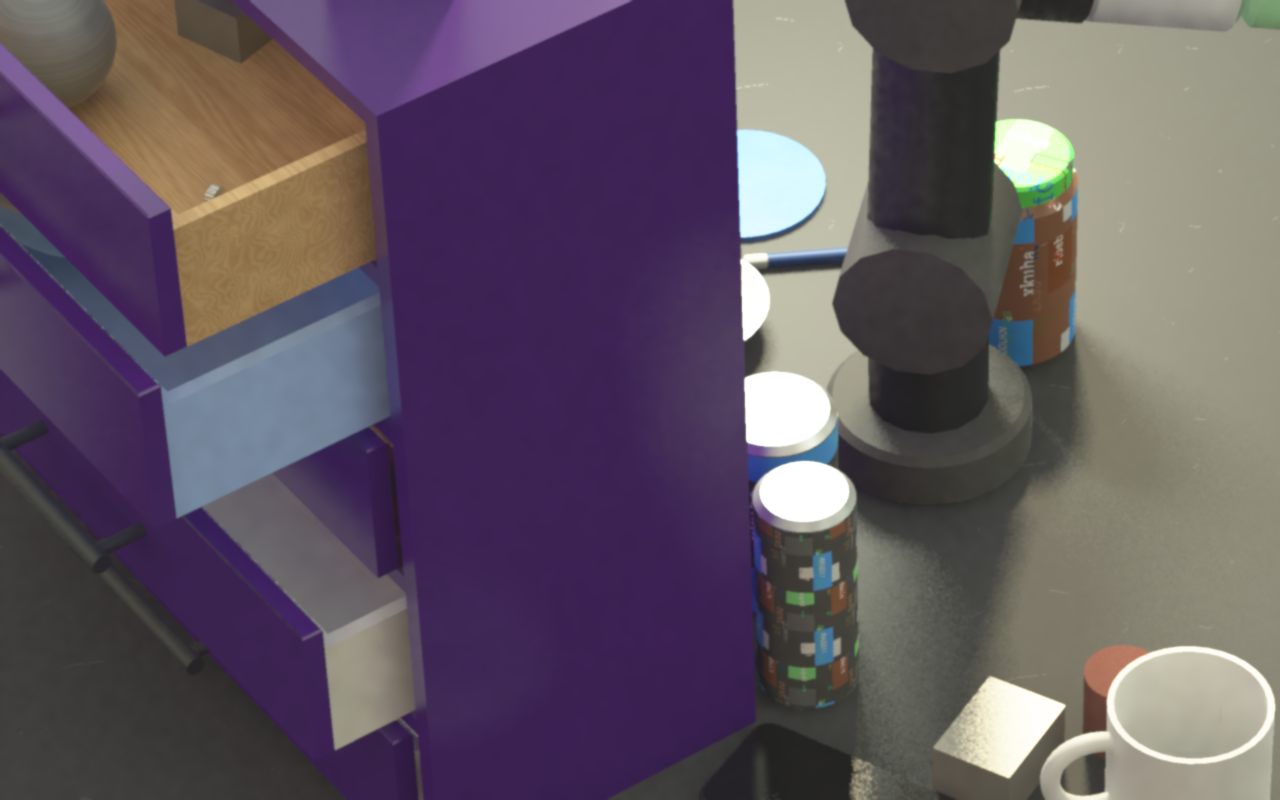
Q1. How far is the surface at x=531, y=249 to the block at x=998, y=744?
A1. 0.41 metres

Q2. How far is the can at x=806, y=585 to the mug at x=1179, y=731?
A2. 0.21 metres

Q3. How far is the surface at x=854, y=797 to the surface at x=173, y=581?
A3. 0.37 metres

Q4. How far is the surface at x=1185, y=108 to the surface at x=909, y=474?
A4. 0.39 metres

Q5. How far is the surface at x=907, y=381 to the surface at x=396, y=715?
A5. 0.39 metres

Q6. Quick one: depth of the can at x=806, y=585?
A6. 2.93 metres

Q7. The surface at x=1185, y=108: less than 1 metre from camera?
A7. no

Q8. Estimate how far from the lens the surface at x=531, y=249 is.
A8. 2.69 metres

